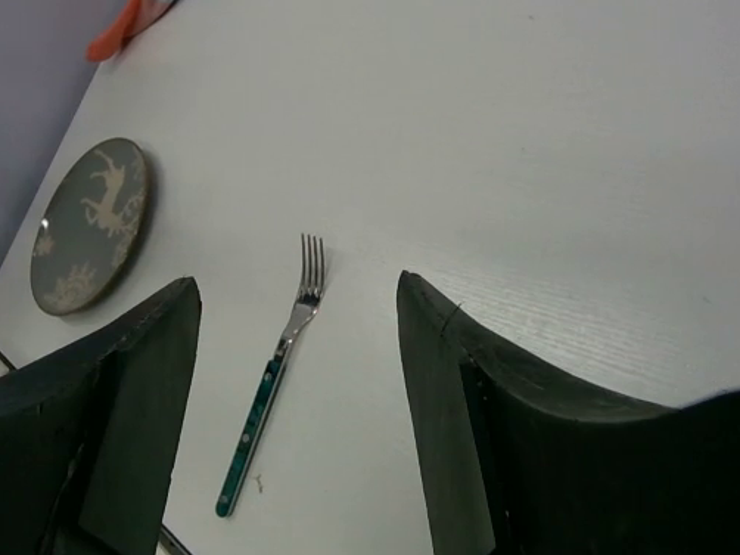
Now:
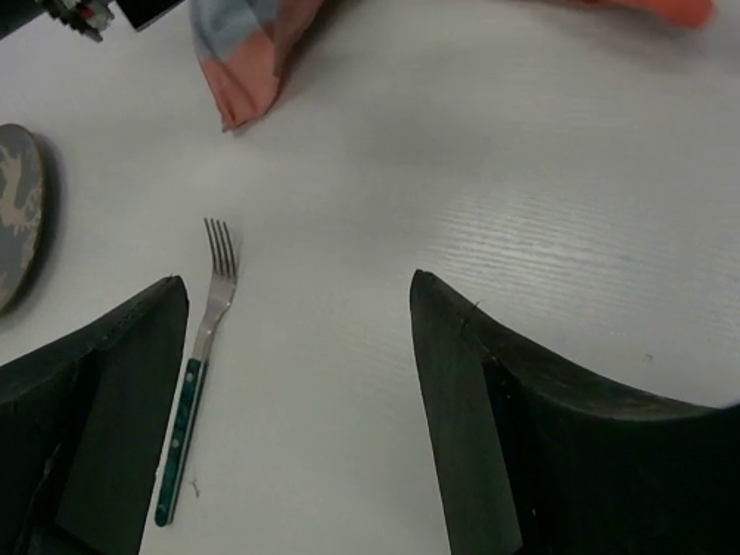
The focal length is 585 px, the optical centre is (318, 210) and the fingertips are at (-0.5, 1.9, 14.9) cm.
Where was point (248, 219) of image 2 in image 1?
[340, 236]
